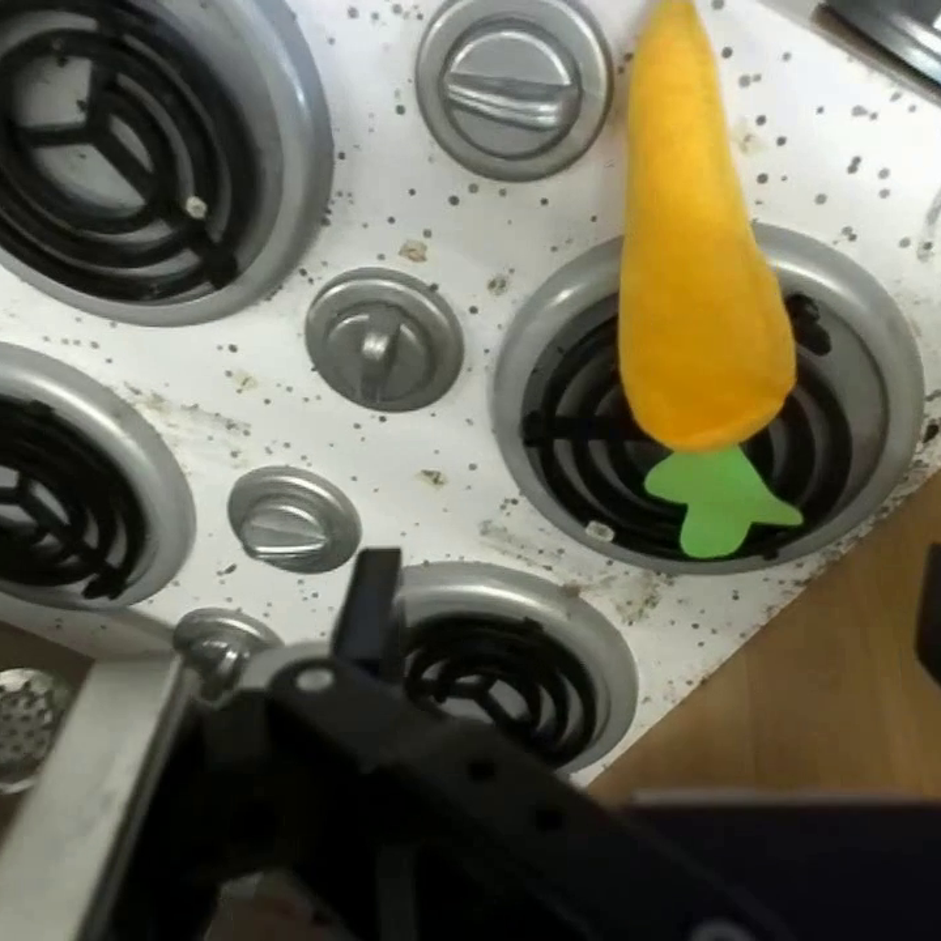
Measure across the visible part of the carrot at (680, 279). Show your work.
Actual size ≈ 3.9 cm
Endpoints: (620, 283), (775, 274)
Apparent size = sqrt((775 - 620)^2 + (283 - 274)^2) = 155 px
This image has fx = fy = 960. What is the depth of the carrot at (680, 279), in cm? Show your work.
Distance = focal length * actual size / apparent size = 960 * 3.9 / 155 = 24.2 cm
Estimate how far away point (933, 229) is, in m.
0.257
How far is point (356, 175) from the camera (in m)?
0.281
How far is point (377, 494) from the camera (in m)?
0.355
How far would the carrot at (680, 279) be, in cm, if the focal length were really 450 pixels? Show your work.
Distance = focal length * actual size / apparent size = 450 * 3.9 / 155 = 11.3 cm
